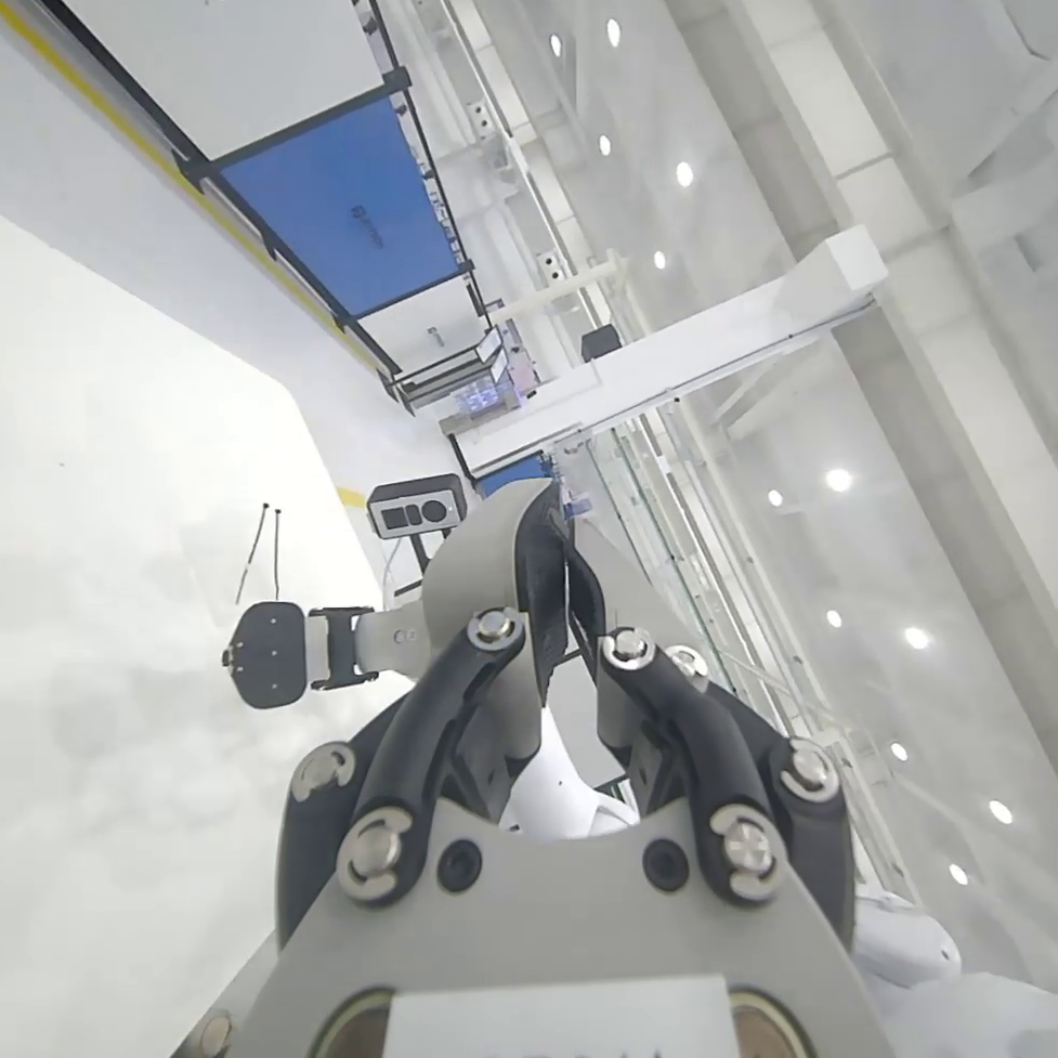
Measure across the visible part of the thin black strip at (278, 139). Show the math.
Physical size: about 95.6 cm
Edges: (207, 175), (410, 74)
Size in the image = sqrt((410 - 207)^2 + (175 - 74)^2) = 227 px
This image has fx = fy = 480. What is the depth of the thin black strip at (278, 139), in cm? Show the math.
Distance = focal length * physical size / size in the image = 480 * 95.6 / 227 = 202.1 cm
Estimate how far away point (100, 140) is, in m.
1.54
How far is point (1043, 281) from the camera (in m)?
2.32
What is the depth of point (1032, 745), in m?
2.90
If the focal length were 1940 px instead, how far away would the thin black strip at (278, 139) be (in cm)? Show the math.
Distance = focal length * physical size / size in the image = 1940 * 95.6 / 227 = 817.0 cm
